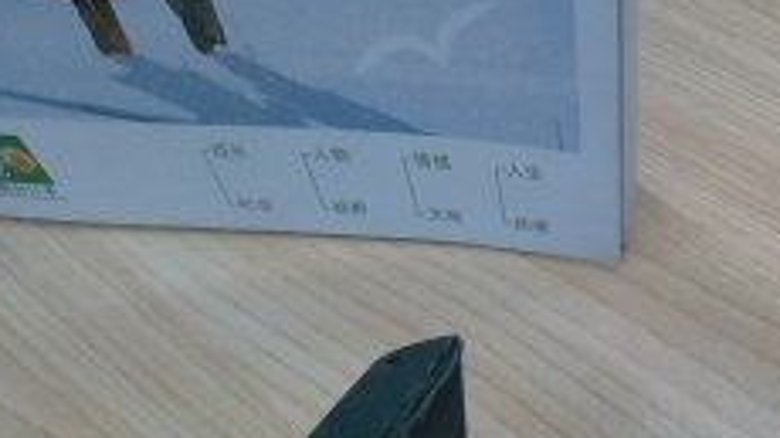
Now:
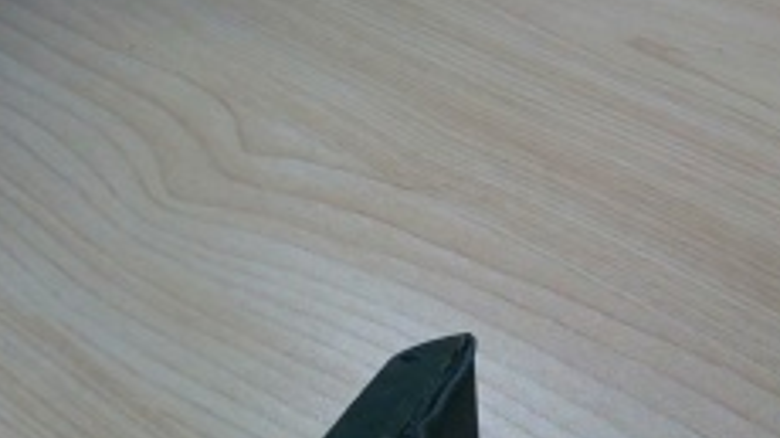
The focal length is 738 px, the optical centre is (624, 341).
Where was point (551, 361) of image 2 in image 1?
[642, 334]
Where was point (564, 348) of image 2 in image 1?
[657, 320]
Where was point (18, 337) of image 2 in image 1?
[78, 261]
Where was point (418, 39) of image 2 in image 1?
out of view
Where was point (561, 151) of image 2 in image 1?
[656, 106]
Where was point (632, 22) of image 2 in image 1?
out of view
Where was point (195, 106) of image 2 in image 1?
hidden
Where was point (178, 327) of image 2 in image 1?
[244, 264]
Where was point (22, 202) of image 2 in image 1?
hidden
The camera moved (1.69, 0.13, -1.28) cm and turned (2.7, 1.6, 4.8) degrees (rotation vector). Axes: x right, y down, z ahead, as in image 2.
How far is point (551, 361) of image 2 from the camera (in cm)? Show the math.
In image 1: (642, 334)
Lens distortion: small
Without the rotation = (642, 334) rotated by (-2.7, -1.6, -4.8) degrees = (622, 368)
Disparity in x = 622 - 551 = 71 px
Pixels from centre = 622 - 624 = -2 px
Depth = (focal length · move right - pixels from centre · move ahead) / disparity = (738 · 1.69 - (-2) · (-1.28)) / 71 = (1247.22 - 2.56) / 71 = 1244.66 / 71 = 17.5 cm
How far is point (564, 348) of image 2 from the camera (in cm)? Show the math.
In image 1: (657, 320)
Lens distortion: small
Without the rotation = (657, 320) rotated by (-2.7, -1.6, -4.8) degrees = (636, 353)
Disparity in x = 636 - 564 = 72 px
Pixels from centre = 636 - 624 = 12 px
Depth = (focal length · move right - pixels from centre · move ahead) / disparity = (738 · 1.69 - 12 · (-1.28)) / 72 = (1247.22 - (-15.36)) / 72 = 1262.58 / 72 = 17.5 cm
